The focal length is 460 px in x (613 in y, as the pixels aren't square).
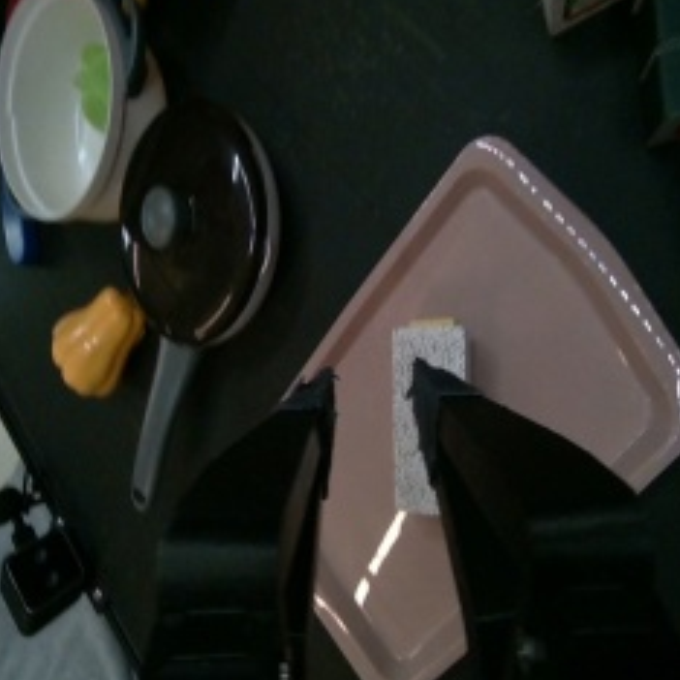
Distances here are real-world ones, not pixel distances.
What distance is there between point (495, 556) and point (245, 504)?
63 millimetres

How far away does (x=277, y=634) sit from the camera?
0.070 m

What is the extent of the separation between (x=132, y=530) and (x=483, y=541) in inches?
13.31

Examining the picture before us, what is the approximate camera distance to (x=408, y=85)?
0.884ft

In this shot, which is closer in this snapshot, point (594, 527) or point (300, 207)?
point (594, 527)

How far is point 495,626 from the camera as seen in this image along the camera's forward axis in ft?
0.329

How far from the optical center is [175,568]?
0.234ft

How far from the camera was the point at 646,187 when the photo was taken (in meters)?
0.220

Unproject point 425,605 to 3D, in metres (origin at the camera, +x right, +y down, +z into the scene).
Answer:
(0.051, 0.118, 0.269)

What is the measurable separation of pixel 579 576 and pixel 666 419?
185 millimetres

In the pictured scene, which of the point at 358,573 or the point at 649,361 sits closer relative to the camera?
the point at 649,361

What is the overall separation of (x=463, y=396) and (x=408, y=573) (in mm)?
186

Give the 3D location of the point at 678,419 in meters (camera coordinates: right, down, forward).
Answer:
(0.158, 0.028, 0.207)

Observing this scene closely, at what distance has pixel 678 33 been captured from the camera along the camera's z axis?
0.186m

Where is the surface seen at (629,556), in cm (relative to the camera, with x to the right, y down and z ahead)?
(4.5, 2.6, 7.0)

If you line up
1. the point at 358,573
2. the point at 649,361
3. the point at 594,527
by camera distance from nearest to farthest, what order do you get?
the point at 594,527 < the point at 649,361 < the point at 358,573

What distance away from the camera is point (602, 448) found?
22.9 centimetres

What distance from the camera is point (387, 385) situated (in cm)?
27.8

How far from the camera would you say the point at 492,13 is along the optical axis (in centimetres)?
24.9

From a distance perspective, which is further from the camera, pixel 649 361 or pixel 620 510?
pixel 649 361

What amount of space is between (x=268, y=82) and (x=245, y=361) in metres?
0.145

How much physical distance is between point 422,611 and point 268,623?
0.739 ft

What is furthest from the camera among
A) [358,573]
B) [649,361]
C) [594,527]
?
[358,573]
